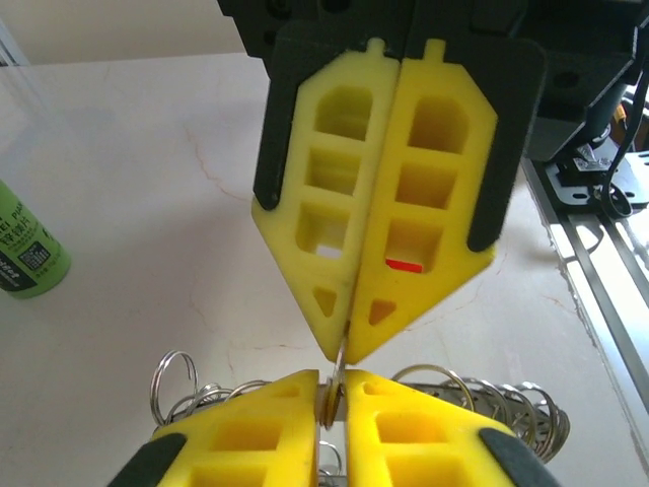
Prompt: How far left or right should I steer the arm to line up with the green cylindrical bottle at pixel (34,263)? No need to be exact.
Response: Left by 21 cm.

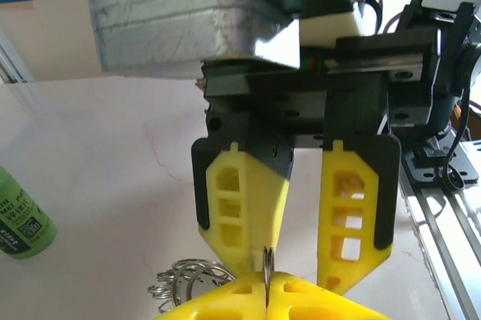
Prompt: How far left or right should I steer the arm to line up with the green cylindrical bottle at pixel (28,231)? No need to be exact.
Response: Left by 23 cm.

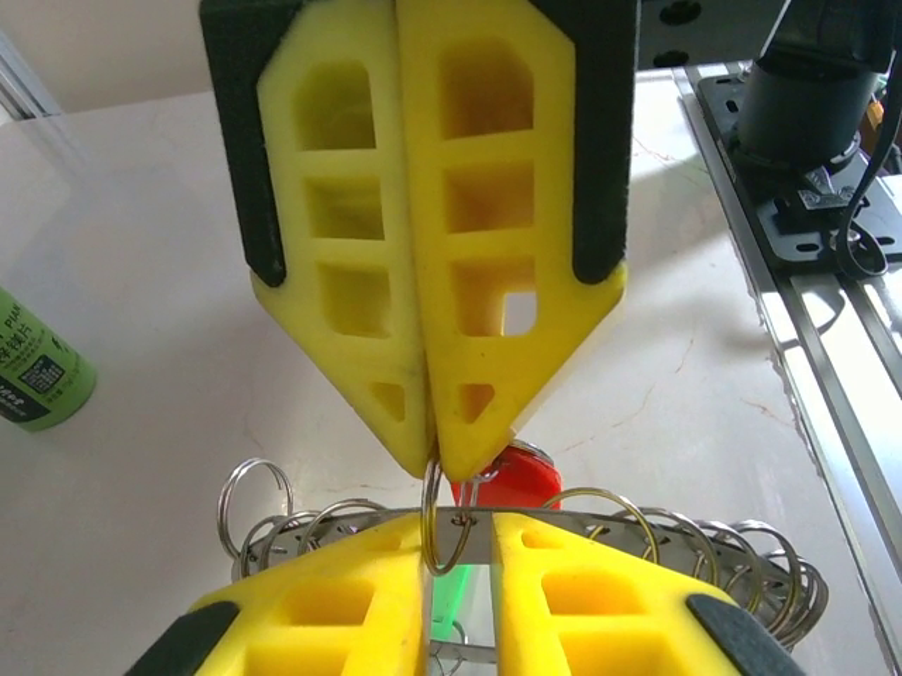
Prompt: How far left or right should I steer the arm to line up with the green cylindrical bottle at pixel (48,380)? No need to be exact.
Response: Left by 22 cm.

